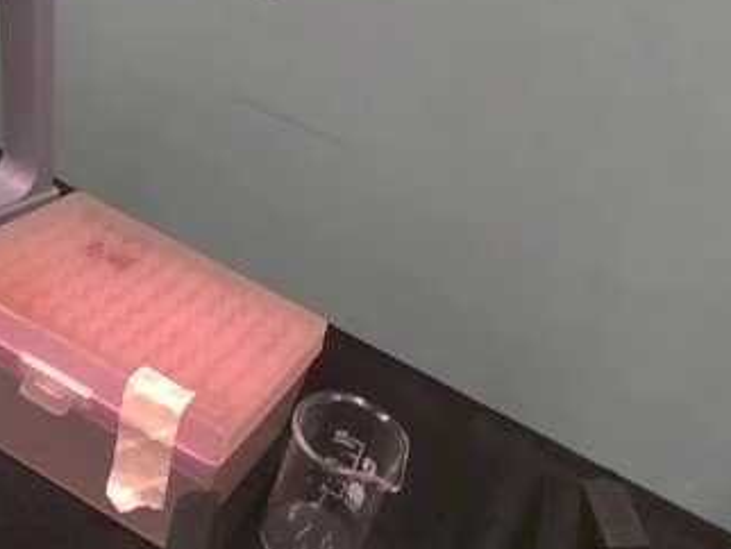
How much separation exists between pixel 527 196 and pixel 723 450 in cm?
23.9

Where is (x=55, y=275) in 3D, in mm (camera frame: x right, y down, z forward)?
(-105, 0, 302)

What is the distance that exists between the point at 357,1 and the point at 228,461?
0.45 meters

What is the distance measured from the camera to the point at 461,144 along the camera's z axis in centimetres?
66.1

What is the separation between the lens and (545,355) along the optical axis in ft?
2.30

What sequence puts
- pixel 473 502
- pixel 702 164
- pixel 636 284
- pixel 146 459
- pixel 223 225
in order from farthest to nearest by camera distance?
pixel 223 225, pixel 636 284, pixel 702 164, pixel 473 502, pixel 146 459

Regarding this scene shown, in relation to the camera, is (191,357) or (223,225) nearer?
(191,357)

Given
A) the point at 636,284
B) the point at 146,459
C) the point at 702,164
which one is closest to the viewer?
the point at 146,459

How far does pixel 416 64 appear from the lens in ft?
2.13

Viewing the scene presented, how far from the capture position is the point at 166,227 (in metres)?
0.78

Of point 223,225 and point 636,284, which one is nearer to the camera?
point 636,284

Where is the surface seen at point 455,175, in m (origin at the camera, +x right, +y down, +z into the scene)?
(0.067, -0.075, 0.673)

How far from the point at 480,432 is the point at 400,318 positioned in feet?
1.13

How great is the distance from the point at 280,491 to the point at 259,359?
0.143ft

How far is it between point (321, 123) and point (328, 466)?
450 mm

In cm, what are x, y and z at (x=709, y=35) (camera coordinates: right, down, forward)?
(22.5, -15.7, 57.6)

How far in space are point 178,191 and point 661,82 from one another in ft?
1.32

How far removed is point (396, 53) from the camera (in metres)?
0.65

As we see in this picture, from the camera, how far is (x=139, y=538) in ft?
0.96

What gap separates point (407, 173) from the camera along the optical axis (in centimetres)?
68.6

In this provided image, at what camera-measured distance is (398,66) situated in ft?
2.15

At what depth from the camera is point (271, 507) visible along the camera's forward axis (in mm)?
305

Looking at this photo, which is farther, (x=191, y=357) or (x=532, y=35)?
(x=532, y=35)
